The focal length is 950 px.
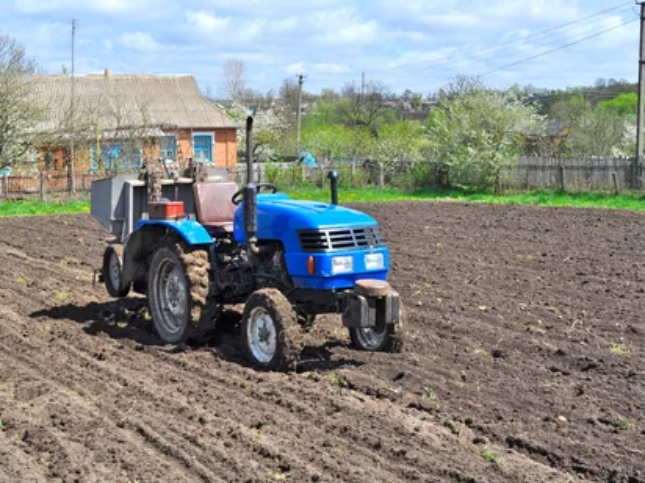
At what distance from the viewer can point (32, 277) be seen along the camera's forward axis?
14092 millimetres

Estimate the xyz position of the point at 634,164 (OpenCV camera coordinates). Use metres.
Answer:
(9.51, -2.34, 29.05)

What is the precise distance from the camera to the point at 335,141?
138ft

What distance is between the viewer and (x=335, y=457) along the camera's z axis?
19.8ft

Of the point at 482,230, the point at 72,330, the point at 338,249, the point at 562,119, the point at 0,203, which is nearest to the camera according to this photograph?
the point at 338,249

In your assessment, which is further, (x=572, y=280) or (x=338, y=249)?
(x=572, y=280)

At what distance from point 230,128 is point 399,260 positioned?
29.4 meters

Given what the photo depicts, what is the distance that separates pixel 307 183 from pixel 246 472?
2932cm

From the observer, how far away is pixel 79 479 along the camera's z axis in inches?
225

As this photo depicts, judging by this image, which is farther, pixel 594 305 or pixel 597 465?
pixel 594 305

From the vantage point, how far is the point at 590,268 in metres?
13.9

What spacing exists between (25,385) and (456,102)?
97.7 feet

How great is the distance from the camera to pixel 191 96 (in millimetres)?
44522

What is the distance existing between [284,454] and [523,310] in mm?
5435

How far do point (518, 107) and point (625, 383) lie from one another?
2912 cm

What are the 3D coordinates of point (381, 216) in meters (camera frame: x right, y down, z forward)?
(1.46, -0.62, 23.60)

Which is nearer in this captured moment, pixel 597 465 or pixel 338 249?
pixel 597 465

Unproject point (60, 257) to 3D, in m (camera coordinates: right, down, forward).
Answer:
(-4.56, 0.27, 16.44)

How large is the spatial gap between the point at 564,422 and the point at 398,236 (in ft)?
39.1

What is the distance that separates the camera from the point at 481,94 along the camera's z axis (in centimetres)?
3606

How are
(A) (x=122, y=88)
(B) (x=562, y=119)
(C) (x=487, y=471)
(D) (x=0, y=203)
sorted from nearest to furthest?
(C) (x=487, y=471) → (D) (x=0, y=203) → (A) (x=122, y=88) → (B) (x=562, y=119)

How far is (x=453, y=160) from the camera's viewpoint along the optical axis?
33504 mm

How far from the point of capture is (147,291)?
9.87 metres
